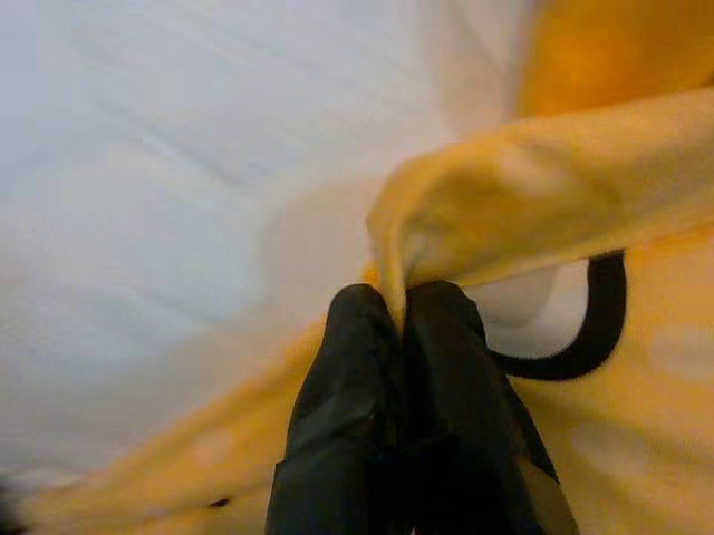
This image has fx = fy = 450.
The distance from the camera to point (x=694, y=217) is 9 centimeters.
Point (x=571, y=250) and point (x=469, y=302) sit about 3 centimeters from each other.
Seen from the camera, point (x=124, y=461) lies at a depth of 16 centimeters.
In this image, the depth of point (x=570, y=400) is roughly 10 centimeters.
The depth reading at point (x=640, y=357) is 10 centimeters.
